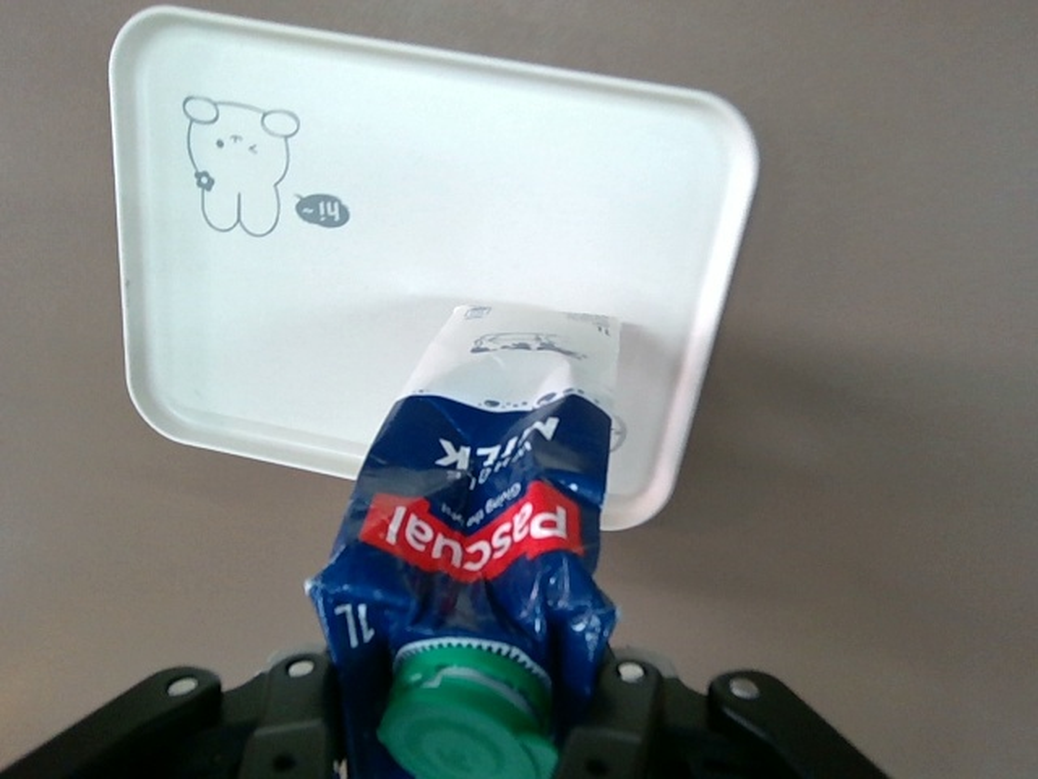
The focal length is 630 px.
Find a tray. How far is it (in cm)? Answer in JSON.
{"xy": [326, 190], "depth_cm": 31.4}
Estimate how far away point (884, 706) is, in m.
0.370
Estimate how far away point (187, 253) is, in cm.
33.4
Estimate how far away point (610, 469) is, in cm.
34.0
